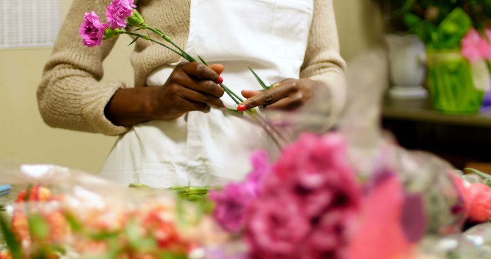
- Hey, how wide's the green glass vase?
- It's about 128 millimetres across.
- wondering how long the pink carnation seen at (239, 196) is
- Looks like 74 millimetres.
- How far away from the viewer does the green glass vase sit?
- About 2074 millimetres from the camera.
